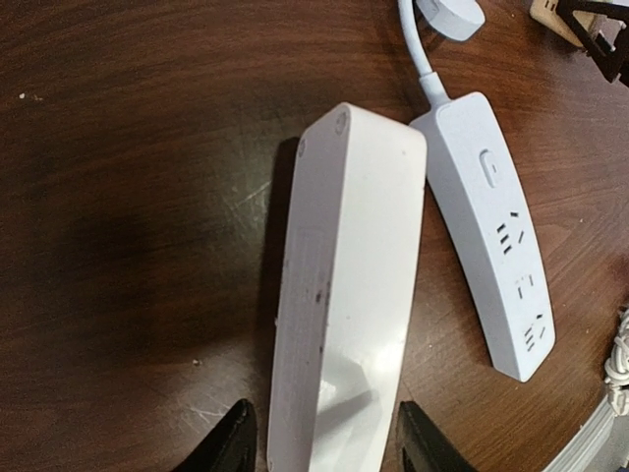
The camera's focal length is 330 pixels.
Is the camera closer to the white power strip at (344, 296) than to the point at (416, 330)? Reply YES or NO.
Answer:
YES
